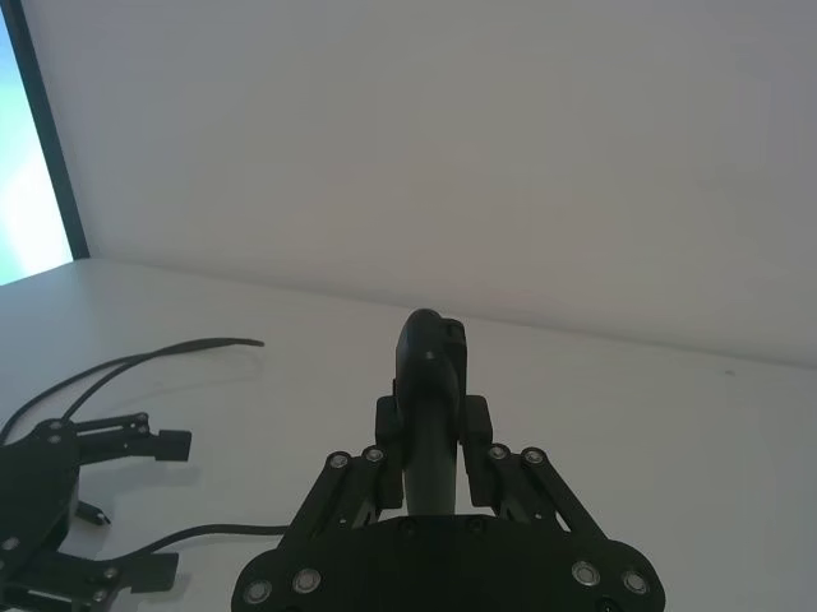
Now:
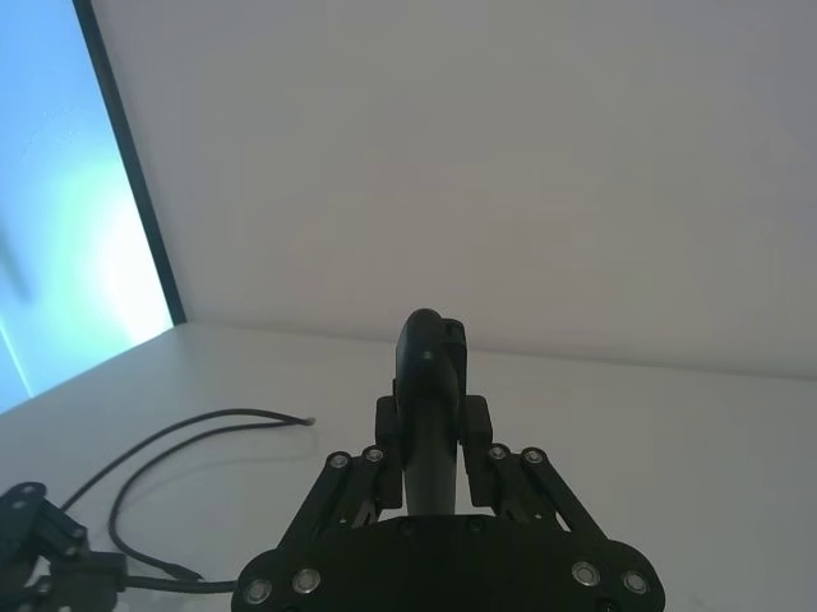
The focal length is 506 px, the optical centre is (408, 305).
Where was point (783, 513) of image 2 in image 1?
[689, 474]
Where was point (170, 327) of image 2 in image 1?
[69, 261]
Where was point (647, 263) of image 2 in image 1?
[585, 231]
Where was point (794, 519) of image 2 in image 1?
[699, 480]
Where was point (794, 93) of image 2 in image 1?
[740, 71]
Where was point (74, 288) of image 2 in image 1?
out of view
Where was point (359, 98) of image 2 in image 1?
[303, 23]
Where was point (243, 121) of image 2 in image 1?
[168, 33]
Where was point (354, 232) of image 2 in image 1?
[287, 173]
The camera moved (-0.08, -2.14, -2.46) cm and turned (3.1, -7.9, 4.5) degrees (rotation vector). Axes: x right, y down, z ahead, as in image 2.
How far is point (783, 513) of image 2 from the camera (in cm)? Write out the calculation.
Match in image 1: (689, 474)
Lens distortion: small
Corrected for the turn = (689, 474) rotated by (-3.1, 7.9, -4.5) degrees = (811, 495)
Shift in x = 811 − 783 = 28 px
Pixels from centre = 811 − 408 = 403 px
Depth = (focal length × move right − pixels from centre × move ahead) / shift = (506 × (-0.08) − 403 × (-2.46)) / 28 = (-40.48 − (-991.38)) / 28 = 950.9 / 28 = 34.0 cm
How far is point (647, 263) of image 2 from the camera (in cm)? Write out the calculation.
Match in image 1: (585, 231)
Lens distortion: small
Corrected for the turn = (585, 231) rotated by (-3.1, 7.9, -4.5) degrees = (660, 238)
Shift in y = 238 − 263 = -25 px
Pixels from centre = 238 − 305 = -67 px
Depth = (focal length × move down − pixels from centre × move ahead) / shift = (506 × (-2.14) − (-67) × (-2.46)) / (-25) = (-1082.84 − 164.82) / (-25) = -1247.66 / (-25) = 49.9 cm
